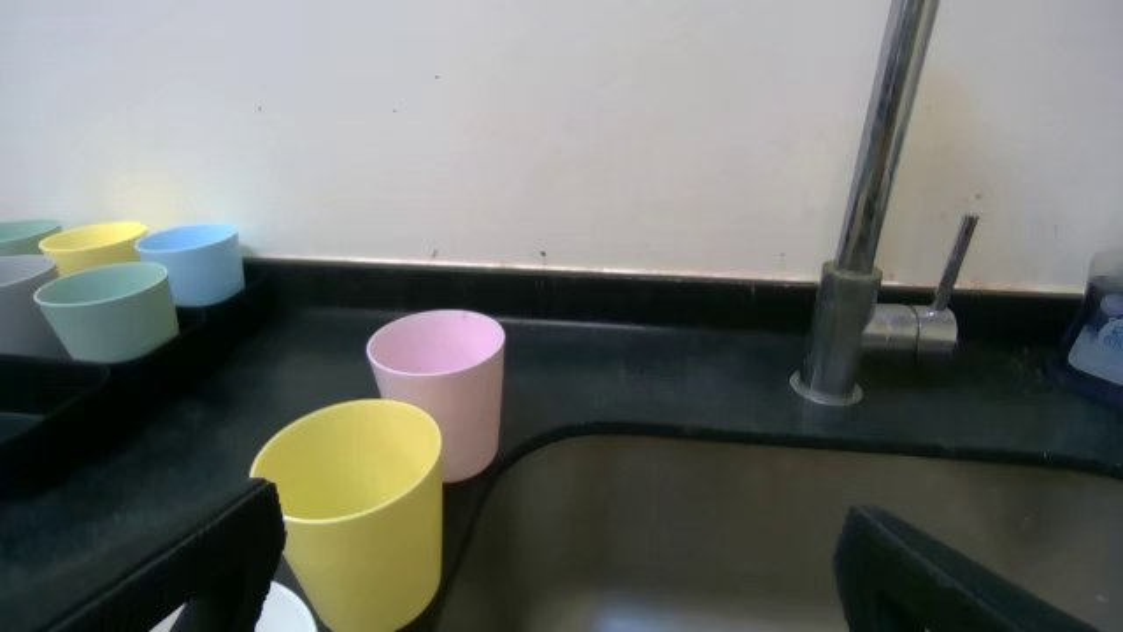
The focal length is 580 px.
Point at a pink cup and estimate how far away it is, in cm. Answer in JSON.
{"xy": [434, 351], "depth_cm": 35.4}
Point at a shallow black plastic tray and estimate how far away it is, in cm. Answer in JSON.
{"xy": [76, 404], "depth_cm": 34.6}
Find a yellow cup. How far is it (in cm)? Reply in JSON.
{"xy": [92, 246], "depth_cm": 49.7}
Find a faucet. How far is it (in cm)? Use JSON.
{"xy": [855, 325], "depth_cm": 37.6}
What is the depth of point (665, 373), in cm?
43.9
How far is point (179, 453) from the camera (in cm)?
36.9
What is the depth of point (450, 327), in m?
0.353
